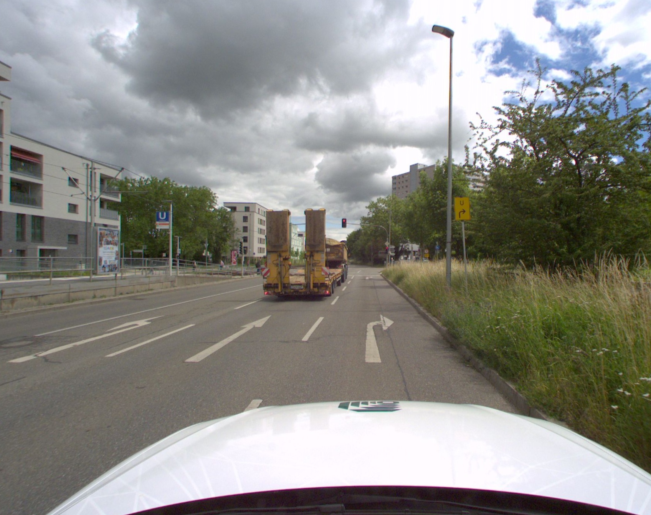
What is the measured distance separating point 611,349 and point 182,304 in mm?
13733

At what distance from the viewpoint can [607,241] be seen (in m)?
10.00

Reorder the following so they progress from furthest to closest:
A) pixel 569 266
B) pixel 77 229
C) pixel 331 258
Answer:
pixel 77 229
pixel 331 258
pixel 569 266

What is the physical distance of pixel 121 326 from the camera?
9.65m

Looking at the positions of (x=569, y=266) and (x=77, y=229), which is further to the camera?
(x=77, y=229)

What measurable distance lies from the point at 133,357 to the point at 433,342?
5.16m

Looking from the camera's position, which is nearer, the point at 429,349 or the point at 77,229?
the point at 429,349

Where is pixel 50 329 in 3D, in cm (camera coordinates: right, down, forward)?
(-641, 168, 956)

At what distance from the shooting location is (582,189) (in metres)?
8.85

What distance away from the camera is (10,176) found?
3717cm

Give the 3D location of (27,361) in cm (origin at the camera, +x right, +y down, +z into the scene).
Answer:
(-464, 163, 642)

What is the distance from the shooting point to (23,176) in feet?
127

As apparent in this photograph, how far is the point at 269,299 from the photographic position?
1477 cm

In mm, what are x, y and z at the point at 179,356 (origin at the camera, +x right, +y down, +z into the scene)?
(-2323, 1601, 6367)

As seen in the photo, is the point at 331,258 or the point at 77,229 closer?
the point at 331,258

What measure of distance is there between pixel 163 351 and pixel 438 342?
485cm

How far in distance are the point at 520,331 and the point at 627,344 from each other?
1.69 m

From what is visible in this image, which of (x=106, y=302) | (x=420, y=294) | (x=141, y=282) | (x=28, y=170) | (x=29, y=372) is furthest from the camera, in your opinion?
(x=28, y=170)

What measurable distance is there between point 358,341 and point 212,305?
7.84 meters

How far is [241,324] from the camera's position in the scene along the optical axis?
368 inches

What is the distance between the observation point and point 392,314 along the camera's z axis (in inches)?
413

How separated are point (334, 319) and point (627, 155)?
27.6ft

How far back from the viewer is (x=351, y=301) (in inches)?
549
